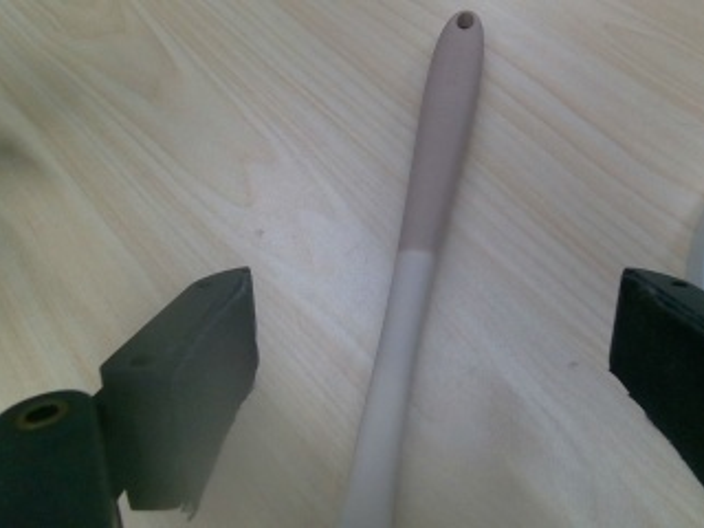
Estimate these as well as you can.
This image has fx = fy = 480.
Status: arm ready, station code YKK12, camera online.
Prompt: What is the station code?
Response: The station code is YKK12.

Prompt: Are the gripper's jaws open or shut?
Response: The jaws are open.

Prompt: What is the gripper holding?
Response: The gripper isn't holding anything.

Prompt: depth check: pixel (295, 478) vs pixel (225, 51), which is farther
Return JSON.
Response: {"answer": "pixel (225, 51)"}

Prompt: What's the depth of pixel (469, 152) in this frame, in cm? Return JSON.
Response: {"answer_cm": 20.1}

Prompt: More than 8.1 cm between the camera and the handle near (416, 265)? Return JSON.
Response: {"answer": true}

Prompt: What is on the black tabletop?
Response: The tabletop isn't black but pale wood-grain, and a long two-tone utensil lies on it.

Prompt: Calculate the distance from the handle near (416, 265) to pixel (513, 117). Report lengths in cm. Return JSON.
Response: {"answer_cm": 8.9}

